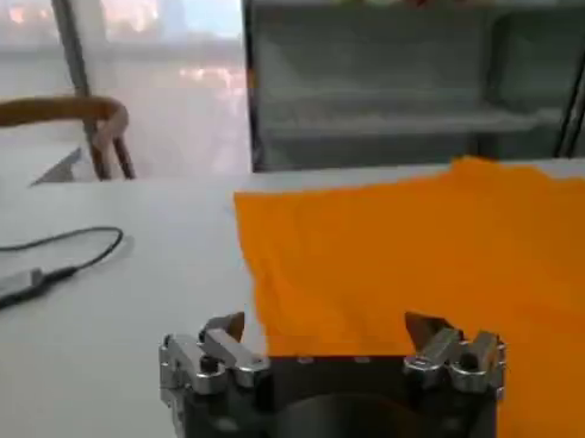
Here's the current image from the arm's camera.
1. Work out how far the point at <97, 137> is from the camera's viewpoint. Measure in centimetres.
Approximately 116.8 cm.
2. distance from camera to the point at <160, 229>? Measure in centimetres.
Approximately 48.7 cm.
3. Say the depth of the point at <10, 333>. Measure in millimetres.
Approximately 324 mm.
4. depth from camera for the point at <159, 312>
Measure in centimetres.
Approximately 34.7 cm.
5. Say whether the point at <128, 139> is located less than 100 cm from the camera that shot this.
No.
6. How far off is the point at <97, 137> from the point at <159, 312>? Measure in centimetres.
Approximately 99.3 cm.
